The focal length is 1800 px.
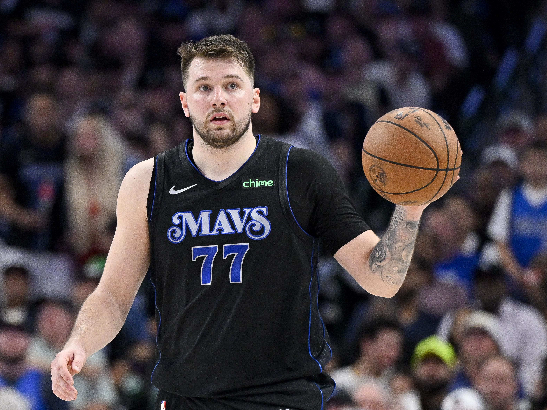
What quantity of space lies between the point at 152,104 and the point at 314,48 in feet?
11.0

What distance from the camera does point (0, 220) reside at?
697 inches

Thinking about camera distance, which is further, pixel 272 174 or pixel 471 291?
pixel 471 291

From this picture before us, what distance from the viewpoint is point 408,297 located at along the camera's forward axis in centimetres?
1609

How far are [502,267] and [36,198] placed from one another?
478 centimetres

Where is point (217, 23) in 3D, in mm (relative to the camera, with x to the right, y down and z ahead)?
(-797, -2594, 25689)

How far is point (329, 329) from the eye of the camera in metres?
17.6

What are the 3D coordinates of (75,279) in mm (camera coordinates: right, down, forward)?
(-1914, 722, 17410)

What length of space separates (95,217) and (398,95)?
5817mm

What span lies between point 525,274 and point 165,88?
8123 millimetres

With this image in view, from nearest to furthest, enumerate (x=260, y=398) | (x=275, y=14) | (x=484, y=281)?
(x=260, y=398) < (x=484, y=281) < (x=275, y=14)

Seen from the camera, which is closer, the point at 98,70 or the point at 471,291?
the point at 471,291

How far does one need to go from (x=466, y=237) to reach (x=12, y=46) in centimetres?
781

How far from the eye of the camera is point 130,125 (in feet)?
68.1

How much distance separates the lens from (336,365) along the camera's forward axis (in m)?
15.6

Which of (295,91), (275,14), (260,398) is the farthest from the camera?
(275,14)

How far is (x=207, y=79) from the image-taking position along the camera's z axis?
703cm

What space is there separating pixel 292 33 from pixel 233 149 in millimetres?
18145

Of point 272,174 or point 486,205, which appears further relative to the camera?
point 486,205

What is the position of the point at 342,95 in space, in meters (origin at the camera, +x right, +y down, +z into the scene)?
(0.85, -1.35, 22.11)

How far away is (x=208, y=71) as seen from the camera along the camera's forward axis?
7032mm

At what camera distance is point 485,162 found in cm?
1940

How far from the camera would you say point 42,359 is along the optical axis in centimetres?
1544
